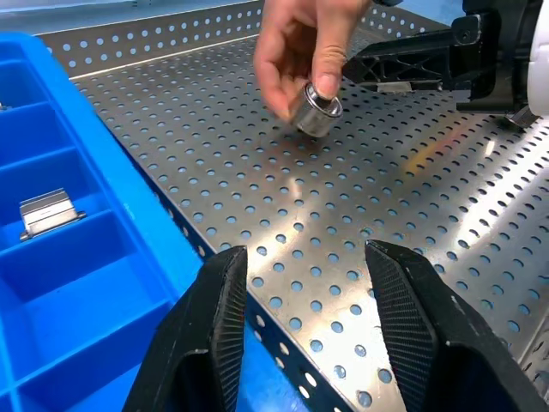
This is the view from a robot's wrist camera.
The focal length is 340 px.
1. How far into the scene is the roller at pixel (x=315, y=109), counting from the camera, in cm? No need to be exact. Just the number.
25
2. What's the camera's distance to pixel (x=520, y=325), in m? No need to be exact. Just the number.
0.19
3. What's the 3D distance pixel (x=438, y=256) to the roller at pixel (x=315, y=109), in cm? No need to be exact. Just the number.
13
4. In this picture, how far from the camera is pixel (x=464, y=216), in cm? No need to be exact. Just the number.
25
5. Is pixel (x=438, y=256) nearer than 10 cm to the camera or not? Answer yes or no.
No.
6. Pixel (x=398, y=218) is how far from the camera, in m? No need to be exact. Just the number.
0.24
